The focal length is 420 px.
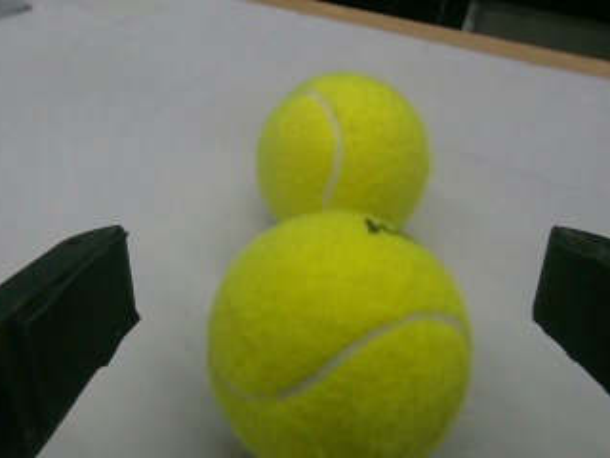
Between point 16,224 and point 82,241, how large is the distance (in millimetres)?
128

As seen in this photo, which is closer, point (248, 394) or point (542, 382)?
point (248, 394)

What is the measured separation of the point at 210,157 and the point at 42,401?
16.8cm

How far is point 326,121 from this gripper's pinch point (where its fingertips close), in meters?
0.047

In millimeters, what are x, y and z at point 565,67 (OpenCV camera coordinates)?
(203, -126, 325)

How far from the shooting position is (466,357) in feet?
0.299

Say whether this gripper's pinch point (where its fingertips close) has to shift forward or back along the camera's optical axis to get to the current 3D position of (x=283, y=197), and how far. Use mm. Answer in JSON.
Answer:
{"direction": "forward", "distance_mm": 31}

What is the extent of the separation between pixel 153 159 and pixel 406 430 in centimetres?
18.0

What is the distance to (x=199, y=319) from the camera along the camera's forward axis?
0.485 ft

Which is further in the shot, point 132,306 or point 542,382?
point 542,382

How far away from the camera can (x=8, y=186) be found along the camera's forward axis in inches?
7.59

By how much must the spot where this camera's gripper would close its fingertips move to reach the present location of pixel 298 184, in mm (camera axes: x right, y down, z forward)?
(-9, -23, 24)

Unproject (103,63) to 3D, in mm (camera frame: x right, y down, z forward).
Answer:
(-140, -115, 285)

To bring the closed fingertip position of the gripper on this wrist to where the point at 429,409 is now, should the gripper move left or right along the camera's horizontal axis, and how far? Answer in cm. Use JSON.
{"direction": "right", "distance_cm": 1.8}

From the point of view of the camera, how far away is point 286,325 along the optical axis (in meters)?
0.081

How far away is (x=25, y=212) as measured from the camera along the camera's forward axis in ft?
0.595

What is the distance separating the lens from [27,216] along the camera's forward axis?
0.180 m

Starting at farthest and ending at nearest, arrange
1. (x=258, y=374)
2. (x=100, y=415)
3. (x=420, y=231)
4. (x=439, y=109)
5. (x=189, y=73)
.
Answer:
(x=189, y=73) > (x=439, y=109) > (x=420, y=231) > (x=100, y=415) > (x=258, y=374)

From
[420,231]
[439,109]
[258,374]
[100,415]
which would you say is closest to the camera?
[258,374]

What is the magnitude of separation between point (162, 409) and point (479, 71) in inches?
11.67

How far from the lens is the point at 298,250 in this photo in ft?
0.290

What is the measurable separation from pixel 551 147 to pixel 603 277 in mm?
191

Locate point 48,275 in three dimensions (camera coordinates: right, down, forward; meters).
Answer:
(-0.041, 0.008, 0.065)

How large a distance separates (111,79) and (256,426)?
0.261 m

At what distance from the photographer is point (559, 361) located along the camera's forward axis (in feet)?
0.471

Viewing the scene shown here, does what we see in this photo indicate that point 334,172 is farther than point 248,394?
Yes

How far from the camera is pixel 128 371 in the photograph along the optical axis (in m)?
0.133
